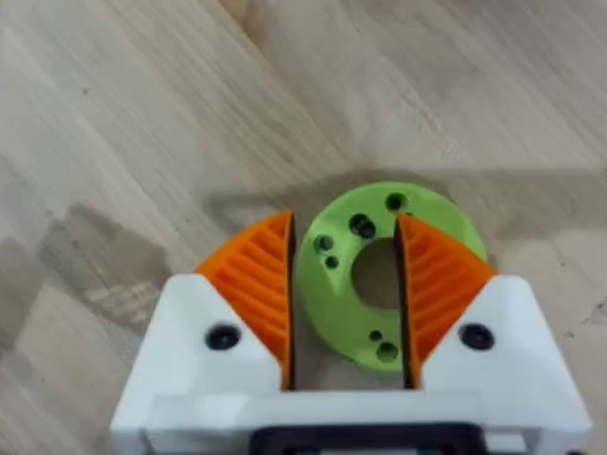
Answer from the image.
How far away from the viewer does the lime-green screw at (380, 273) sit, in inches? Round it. 9 inches.
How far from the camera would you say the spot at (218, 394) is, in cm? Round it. 12 centimeters.
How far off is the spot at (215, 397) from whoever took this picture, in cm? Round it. 12 centimeters.
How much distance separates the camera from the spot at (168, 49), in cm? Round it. 24 centimeters.
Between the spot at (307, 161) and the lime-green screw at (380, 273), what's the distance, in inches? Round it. 3 inches.
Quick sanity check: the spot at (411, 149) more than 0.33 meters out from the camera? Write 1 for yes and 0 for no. 0
